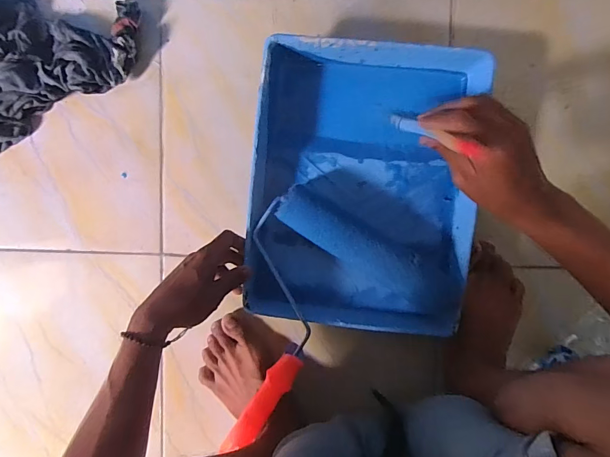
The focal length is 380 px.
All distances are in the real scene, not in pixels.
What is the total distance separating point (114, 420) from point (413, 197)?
0.416 meters

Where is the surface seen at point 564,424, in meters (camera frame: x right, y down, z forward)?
(0.158, 0.119, 0.252)

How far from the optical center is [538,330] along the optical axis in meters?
0.552

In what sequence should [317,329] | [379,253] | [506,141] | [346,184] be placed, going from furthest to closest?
[317,329], [346,184], [379,253], [506,141]

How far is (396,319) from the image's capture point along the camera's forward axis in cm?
51.2

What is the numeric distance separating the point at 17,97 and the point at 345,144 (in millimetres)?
443

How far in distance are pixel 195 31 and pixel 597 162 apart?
565mm

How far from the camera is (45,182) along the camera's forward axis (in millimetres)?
530

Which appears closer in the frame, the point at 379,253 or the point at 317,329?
the point at 379,253

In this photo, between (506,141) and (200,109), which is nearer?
(506,141)

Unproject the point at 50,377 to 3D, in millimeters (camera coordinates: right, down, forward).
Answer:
(-388, 226, 574)

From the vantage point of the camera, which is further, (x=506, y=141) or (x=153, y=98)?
(x=153, y=98)

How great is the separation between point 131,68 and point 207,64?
105 millimetres

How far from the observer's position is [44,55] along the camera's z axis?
475 millimetres

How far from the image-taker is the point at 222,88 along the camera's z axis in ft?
1.687

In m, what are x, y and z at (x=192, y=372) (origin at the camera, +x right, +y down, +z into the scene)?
(-0.169, 0.213, 0.571)

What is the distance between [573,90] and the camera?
50.6 cm

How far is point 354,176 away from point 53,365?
0.538 metres

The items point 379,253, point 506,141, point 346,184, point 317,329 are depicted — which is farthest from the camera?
point 317,329

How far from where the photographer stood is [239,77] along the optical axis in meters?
0.514

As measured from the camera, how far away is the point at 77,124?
51.5 centimetres

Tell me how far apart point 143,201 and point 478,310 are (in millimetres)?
483

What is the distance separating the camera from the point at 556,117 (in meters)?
0.518
